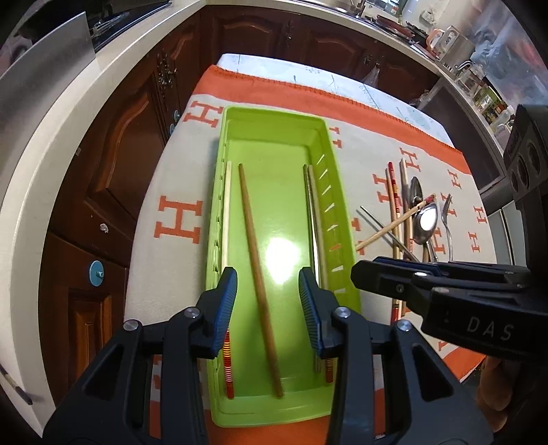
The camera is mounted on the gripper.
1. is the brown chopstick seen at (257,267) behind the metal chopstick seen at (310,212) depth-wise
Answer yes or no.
no
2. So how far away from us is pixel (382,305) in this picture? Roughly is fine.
20 cm
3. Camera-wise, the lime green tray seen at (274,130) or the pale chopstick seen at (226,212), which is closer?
the pale chopstick
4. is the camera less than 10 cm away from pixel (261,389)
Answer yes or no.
no
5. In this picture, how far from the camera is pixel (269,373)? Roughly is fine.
15 cm
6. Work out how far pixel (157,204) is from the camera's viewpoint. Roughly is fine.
19 cm
